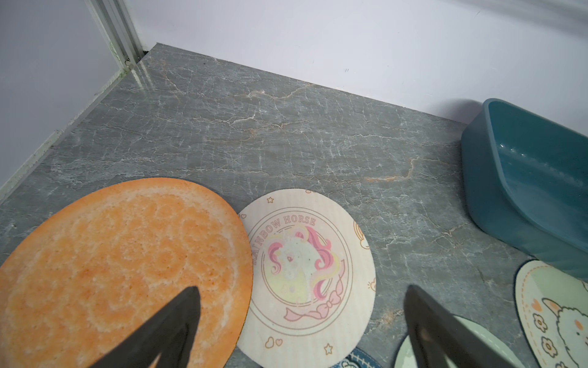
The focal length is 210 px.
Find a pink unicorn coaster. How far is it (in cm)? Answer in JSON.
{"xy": [313, 295], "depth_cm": 21.8}
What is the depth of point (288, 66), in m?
0.39
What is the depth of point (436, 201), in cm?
31.4
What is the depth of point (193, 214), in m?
0.23
